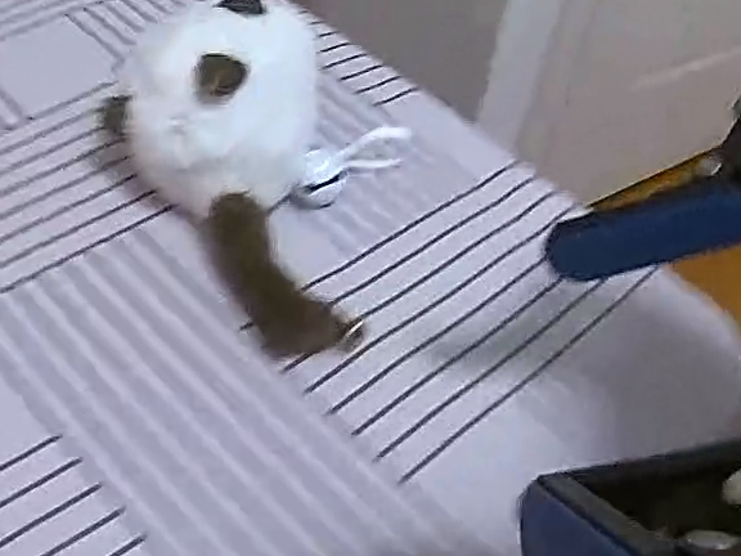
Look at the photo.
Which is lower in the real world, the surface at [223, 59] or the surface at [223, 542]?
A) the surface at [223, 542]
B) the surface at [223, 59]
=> A)
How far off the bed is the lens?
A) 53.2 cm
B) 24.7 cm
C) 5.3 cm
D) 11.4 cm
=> B)
